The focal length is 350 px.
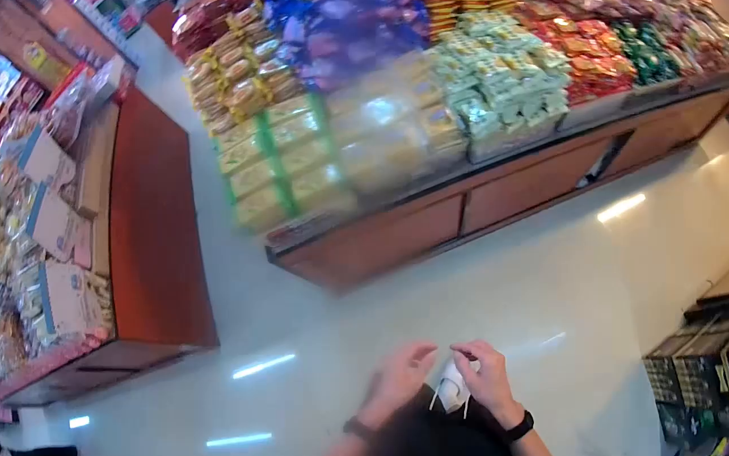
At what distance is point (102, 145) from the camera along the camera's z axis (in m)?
1.256

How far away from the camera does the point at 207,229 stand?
6.534ft

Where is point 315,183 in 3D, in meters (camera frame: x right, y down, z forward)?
(-0.112, -0.101, 0.790)

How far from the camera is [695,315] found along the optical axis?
1.048m

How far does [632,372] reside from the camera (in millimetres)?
1122

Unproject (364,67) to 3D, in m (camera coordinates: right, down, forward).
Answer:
(-0.003, -0.377, 0.756)

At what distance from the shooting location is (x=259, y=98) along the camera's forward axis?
78.4cm

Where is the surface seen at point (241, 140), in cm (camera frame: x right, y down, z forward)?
(-28.8, -20.9, 76.6)

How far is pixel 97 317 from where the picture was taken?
0.966 meters

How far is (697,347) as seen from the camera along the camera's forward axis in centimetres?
77.6

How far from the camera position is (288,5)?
681mm

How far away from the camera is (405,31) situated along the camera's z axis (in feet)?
2.502
